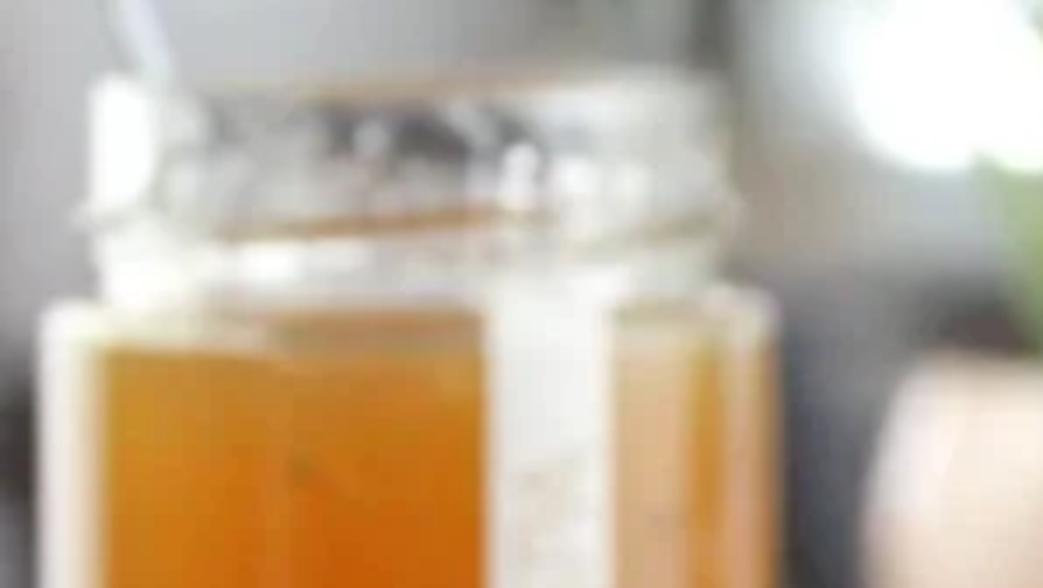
Operator: What's the distance to the jar glass rim at [411, 155] from the camera position? [cm] Tell me briefly.
Robot: Roughly 65.0 cm from the viewpoint.
